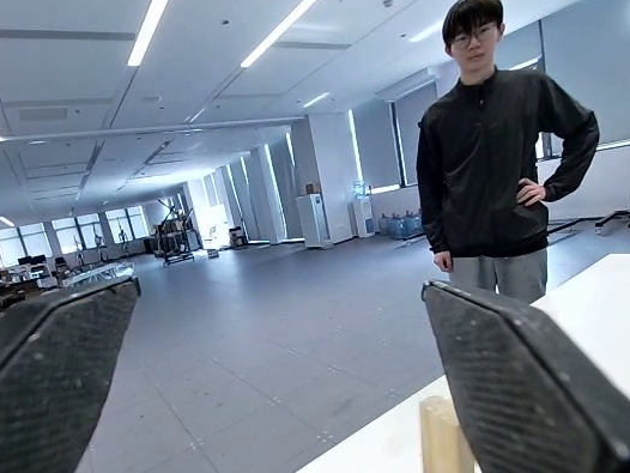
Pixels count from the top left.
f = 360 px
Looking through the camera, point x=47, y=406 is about 0.058m away.
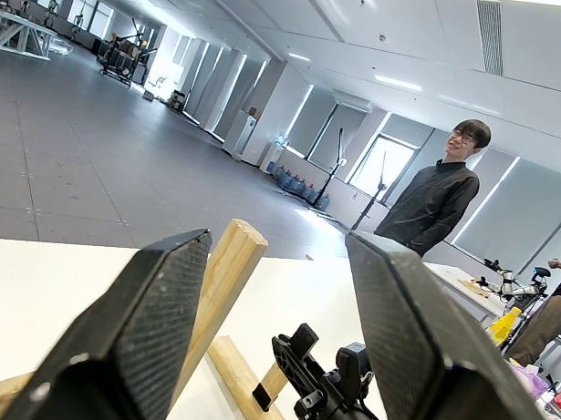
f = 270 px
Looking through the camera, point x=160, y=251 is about 0.068m away.
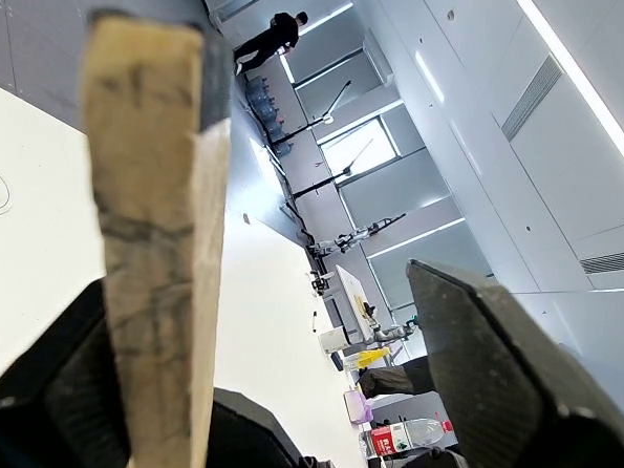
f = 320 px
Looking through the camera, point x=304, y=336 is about 0.974m away.
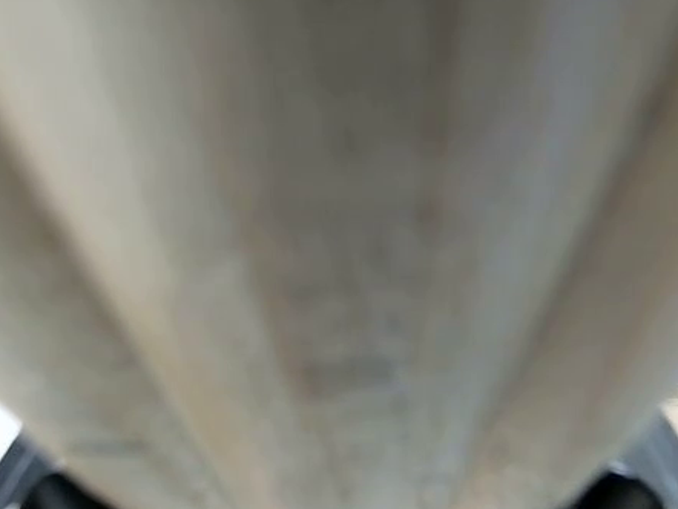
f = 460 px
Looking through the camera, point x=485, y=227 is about 0.103m away.
